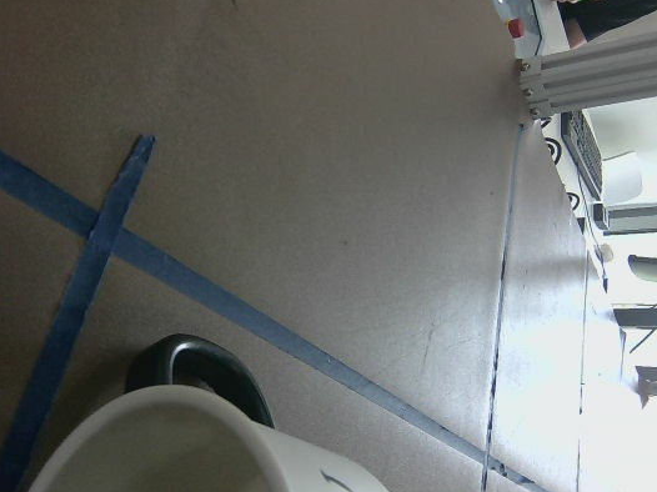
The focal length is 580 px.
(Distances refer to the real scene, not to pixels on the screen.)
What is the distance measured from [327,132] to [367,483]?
18.4 centimetres

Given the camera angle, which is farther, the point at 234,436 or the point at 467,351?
the point at 467,351

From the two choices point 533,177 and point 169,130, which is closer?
point 169,130

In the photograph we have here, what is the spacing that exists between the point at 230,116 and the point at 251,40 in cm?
4.0

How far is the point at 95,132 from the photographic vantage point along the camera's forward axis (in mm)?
188

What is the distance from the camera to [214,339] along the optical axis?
0.23 m

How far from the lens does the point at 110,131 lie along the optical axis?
0.631ft

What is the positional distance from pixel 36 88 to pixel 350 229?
0.18 m

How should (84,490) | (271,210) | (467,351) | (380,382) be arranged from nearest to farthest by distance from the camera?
(84,490) < (271,210) < (380,382) < (467,351)

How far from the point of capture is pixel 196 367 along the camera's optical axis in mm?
206

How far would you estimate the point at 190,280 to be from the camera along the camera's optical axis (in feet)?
0.71

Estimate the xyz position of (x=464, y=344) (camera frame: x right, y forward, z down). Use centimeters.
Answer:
(10.5, 45.0, 7.6)

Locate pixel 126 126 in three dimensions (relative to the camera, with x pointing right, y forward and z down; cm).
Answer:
(-6.9, 19.8, -4.1)

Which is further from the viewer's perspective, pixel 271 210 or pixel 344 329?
pixel 344 329

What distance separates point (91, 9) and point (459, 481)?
389 mm

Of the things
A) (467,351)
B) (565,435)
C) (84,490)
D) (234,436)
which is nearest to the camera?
(234,436)

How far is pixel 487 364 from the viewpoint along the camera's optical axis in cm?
49.4

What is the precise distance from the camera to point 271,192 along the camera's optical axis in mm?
262

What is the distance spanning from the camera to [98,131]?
7.41 inches

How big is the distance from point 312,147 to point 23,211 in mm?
155

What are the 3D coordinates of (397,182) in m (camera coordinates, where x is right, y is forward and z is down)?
(0.044, 0.369, -0.040)

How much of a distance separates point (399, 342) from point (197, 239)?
0.582 ft

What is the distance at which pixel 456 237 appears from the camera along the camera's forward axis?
1.472ft
